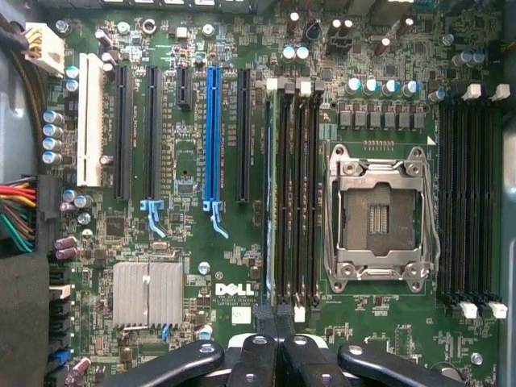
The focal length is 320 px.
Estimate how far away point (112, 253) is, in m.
0.220
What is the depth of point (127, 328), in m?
0.215
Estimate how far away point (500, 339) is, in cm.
22.9
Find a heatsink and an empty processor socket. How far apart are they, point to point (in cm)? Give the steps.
Heatsink: at (147, 293), depth ~ 21.3 cm
Empty processor socket: at (380, 214), depth ~ 22.4 cm
Difference in the image plane ~ 16.9 cm
Depth difference = 22.4 - 21.3 = 1.1 cm
Distance = sqrt(difference in the image plane**2 + depth difference**2) = sqrt(16.9**2 + 1.1**2) = 16.9 cm
